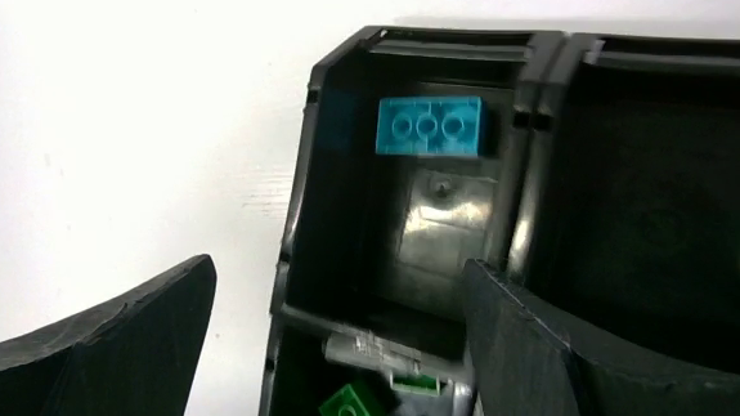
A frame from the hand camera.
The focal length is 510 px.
Q1. How far does the blue brick at <418, 125> sit to either side of the jaws?
1. 4.2 centimeters left 2. 4.2 centimeters right
A1. 2.

